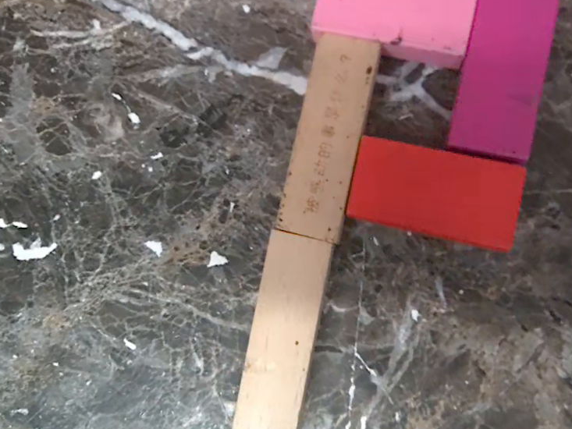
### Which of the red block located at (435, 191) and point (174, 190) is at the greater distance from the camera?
point (174, 190)

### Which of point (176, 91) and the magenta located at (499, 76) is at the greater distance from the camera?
point (176, 91)

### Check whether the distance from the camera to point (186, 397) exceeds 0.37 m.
no

